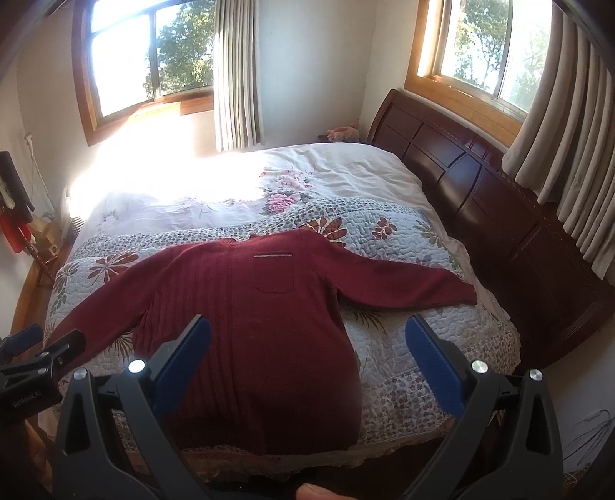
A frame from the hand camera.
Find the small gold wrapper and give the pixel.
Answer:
I can't spot any small gold wrapper.
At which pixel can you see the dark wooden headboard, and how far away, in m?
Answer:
(481, 184), 0.808 m
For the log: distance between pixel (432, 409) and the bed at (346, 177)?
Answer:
approx. 1.025 m
